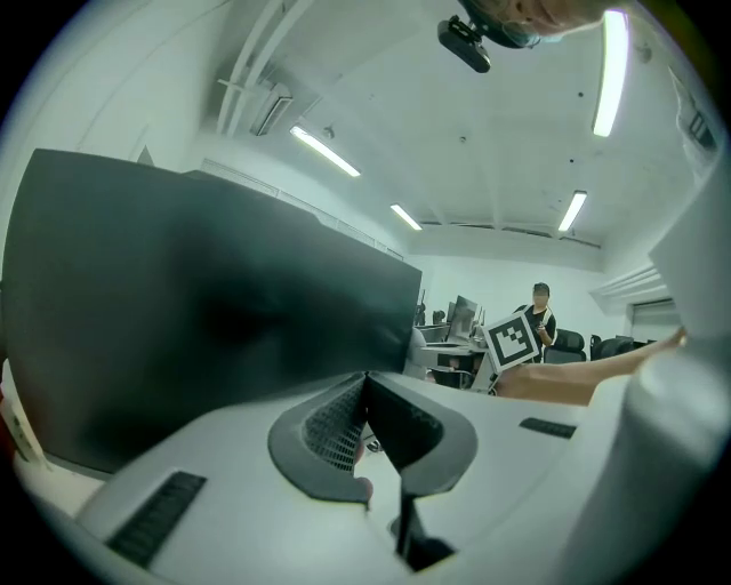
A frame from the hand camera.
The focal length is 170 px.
Operator: How far is the point at x=430, y=232 away from the point at x=284, y=350 (m)? Roughly is fine. Return JSON.
Robot: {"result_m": 5.4}
Operator: the depth at the point at x=371, y=170 (m)? Roughly is fine. Return JSON.
Robot: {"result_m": 3.2}
Operator: Which is nearest the camera out of the point at x=377, y=359 and the point at x=430, y=232? Return JSON.
Robot: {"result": "point at x=377, y=359"}
Operator: So how much further back is the point at x=460, y=273 than the point at x=284, y=350, then (m)? Roughly is fine. Return JSON.
Robot: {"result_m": 4.1}
Operator: Camera-to-point at x=470, y=200 range (m)? Roughly is fine. Return JSON.
Robot: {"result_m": 3.3}
Operator: How far would I have to move to get from the point at x=377, y=359 to the point at x=470, y=200 in a straight line (m)? Roughly is fine. Return JSON.
Robot: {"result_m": 4.5}
Operator: Range to the point at x=307, y=151 (m)? Roughly is fine. Return JSON.
Robot: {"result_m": 2.4}
